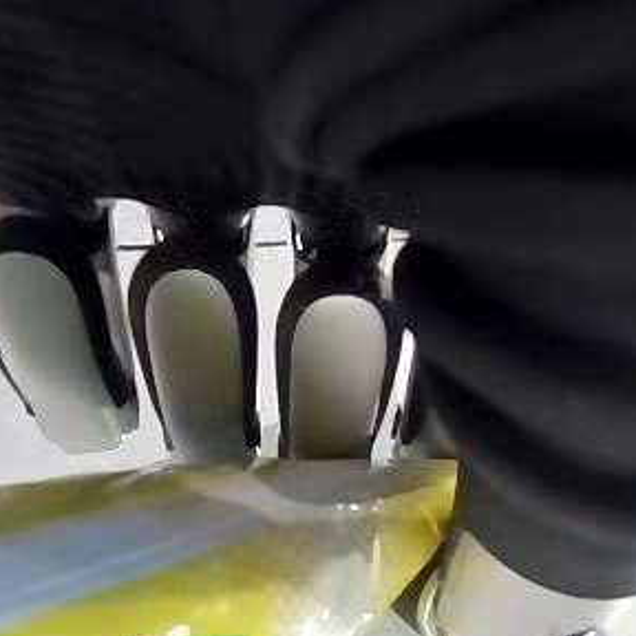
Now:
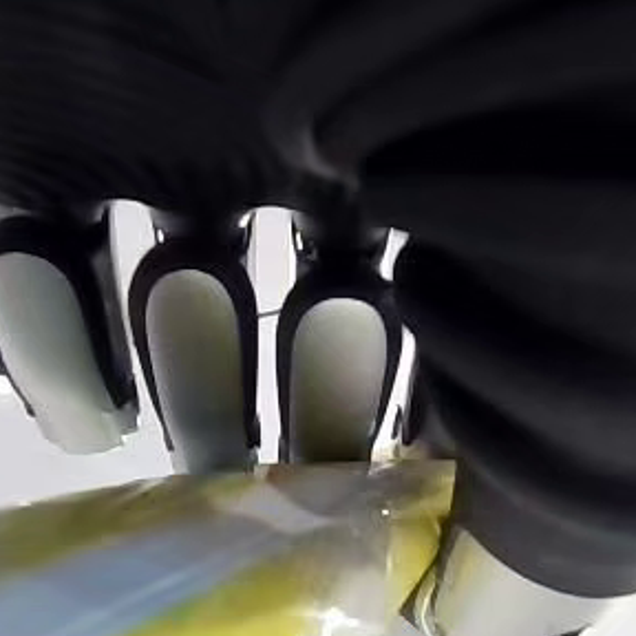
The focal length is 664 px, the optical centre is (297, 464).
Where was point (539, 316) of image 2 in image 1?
on the gripper
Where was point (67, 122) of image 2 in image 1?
on the gripper
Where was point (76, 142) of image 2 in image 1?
on the gripper
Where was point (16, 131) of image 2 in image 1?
on the gripper
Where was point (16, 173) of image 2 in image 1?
on the gripper
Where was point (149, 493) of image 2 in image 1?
on the gripper
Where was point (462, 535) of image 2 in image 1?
on the gripper
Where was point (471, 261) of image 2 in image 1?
on the gripper
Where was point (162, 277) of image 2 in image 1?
on the gripper
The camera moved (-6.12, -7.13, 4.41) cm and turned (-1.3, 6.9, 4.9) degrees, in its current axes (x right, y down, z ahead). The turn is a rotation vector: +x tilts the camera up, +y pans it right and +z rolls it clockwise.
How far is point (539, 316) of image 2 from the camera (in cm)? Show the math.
Same point in image 1: it moves with the camera, so can't triangulate
Depth by eye ≈ 6.1 cm
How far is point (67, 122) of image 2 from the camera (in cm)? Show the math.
Same point in image 1: it moves with the camera, so can't triangulate
Depth by eye ≈ 7.2 cm
